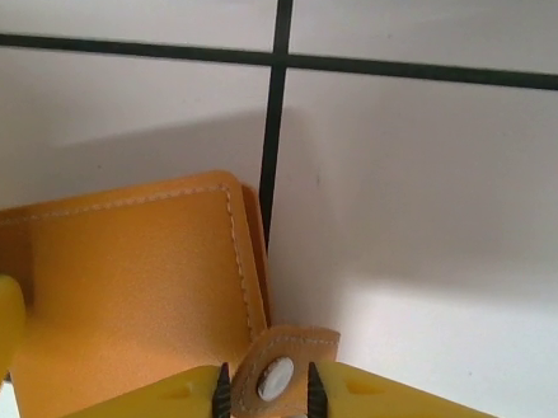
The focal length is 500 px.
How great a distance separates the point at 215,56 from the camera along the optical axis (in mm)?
131

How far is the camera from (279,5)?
12.7 centimetres

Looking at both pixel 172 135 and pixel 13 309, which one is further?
pixel 172 135

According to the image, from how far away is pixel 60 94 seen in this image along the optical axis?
137mm

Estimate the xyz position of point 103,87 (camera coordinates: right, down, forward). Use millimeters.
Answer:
(-48, -33, 135)

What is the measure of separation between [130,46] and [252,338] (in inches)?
3.26

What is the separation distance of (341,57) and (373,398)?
0.085 m

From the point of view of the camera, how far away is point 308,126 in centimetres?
13.1

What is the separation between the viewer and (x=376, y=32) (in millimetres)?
126

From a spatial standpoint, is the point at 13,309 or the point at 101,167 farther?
the point at 101,167

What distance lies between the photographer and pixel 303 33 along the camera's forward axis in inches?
5.03

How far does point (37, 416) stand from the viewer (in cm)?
13.2

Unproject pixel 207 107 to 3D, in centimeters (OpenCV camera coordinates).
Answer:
(-1.9, -2.7, 13.3)

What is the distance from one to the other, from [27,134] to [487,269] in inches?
5.15

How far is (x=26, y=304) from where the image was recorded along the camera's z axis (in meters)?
0.127

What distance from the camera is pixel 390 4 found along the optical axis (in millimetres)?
125

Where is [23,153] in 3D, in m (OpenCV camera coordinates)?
(-0.073, -0.016, 0.140)

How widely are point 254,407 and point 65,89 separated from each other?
98 mm

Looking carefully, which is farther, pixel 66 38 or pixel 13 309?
pixel 66 38

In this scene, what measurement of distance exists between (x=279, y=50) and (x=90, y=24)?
0.052 metres
